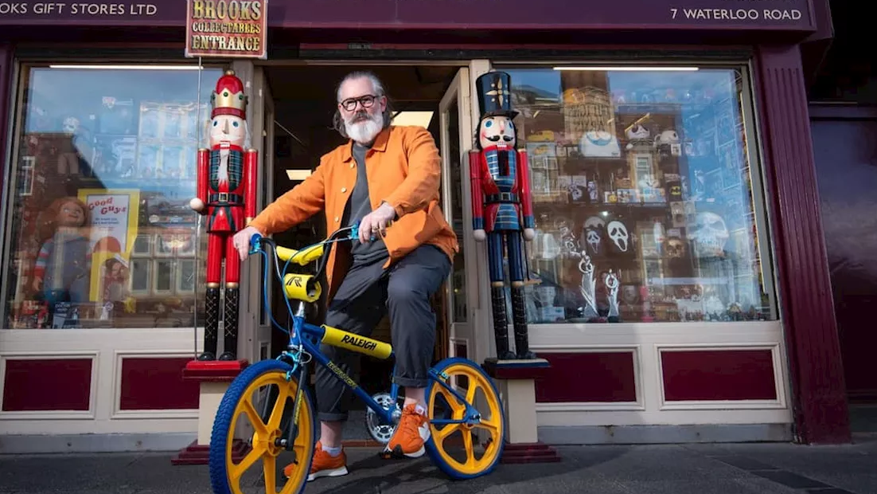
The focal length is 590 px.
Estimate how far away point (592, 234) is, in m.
4.387
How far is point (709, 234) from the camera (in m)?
4.355
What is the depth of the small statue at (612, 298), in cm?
425.0
